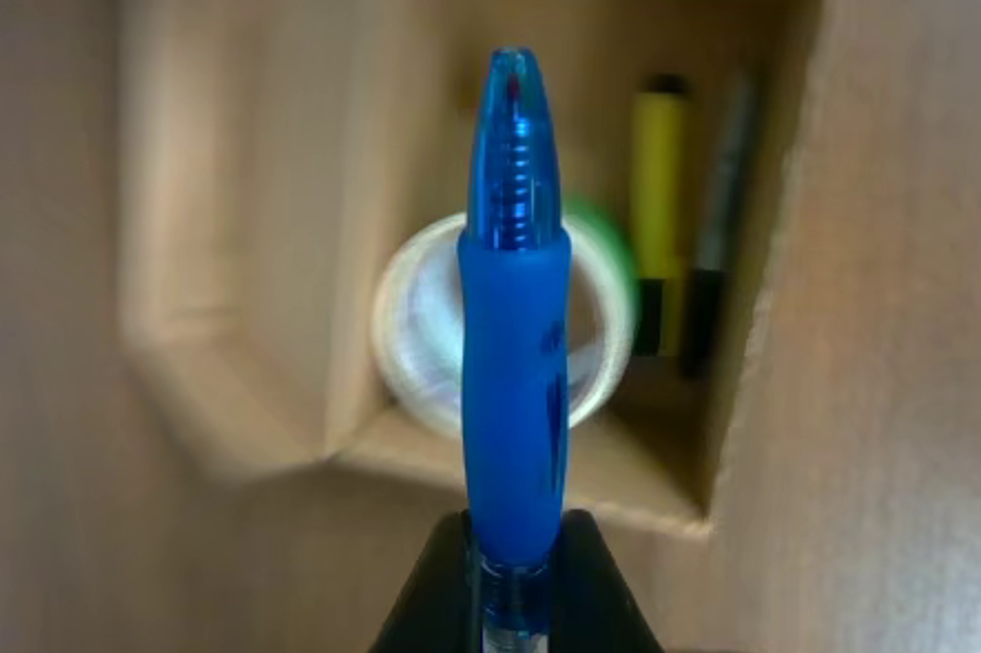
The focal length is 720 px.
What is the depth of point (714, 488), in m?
0.236
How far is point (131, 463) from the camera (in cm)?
39.7
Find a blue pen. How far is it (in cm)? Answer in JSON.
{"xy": [512, 251], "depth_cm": 7.3}
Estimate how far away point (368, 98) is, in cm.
32.7
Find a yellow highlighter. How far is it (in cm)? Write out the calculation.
Location: (661, 105)
Edges: (655, 353), (659, 76)
Size in the image = √((659 - 655)² + (353 - 76)²) = 277 px
True size ≈ 11.5 cm
Distance from the camera = focal length × true size / size in the image = 720 × 11.5 / 277 = 29.9 cm
